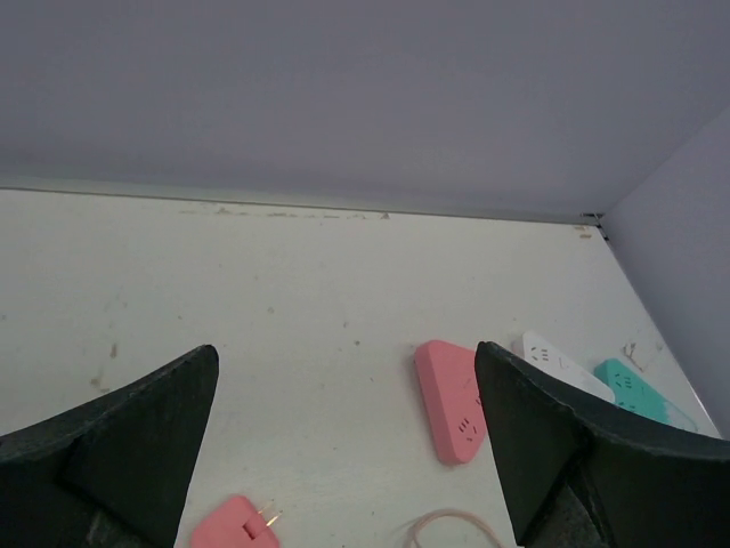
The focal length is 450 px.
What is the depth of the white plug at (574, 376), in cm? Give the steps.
Real size ≈ 13.5 cm
Endpoints: (519, 339), (613, 402)
Size in pixels = √((613 − 519)² + (402 − 339)²) = 113 px
Distance = focal length × real size / size in pixels = 450 × 13.5 / 113 = 53.8 cm
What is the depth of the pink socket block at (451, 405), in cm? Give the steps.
Real size ≈ 12.9 cm
Endpoints: (442, 341), (460, 462)
Size in pixels = √((460 − 442)² + (462 − 341)²) = 122 px
Distance = focal length × real size / size in pixels = 450 × 12.9 / 122 = 47.6 cm
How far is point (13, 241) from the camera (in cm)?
45.6
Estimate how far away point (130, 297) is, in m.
0.47
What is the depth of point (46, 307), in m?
0.43
